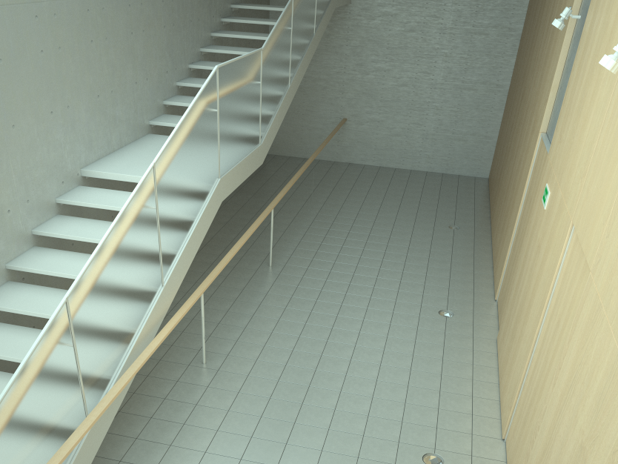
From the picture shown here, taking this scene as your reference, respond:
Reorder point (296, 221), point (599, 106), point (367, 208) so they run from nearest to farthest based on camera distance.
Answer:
1. point (599, 106)
2. point (296, 221)
3. point (367, 208)

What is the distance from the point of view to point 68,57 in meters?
6.78

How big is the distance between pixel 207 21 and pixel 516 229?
18.3 feet

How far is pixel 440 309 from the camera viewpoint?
8026 millimetres

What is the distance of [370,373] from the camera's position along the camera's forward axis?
6.51 meters

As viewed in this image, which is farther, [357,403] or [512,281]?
[512,281]

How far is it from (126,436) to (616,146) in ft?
13.9

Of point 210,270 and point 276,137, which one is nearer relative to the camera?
point 210,270

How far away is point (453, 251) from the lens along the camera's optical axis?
32.5 feet

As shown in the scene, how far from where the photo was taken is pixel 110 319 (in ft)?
15.1

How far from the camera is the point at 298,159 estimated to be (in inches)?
564

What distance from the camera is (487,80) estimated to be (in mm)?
13288

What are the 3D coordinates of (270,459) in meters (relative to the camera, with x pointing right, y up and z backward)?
(-0.32, -1.89, -5.09)

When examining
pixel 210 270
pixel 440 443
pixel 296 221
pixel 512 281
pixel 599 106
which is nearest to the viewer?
pixel 599 106

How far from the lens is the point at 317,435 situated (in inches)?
215

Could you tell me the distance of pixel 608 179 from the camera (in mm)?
4115

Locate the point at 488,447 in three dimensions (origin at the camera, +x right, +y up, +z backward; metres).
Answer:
(1.63, -1.89, -5.45)

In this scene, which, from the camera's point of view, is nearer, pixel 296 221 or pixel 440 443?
pixel 440 443

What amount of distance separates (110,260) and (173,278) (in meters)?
1.20

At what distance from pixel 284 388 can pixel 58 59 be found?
3.81 m

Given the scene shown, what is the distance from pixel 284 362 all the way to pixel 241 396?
79 cm

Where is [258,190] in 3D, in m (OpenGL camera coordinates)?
(-0.92, 0.70, -12.15)

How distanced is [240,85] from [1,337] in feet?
11.8
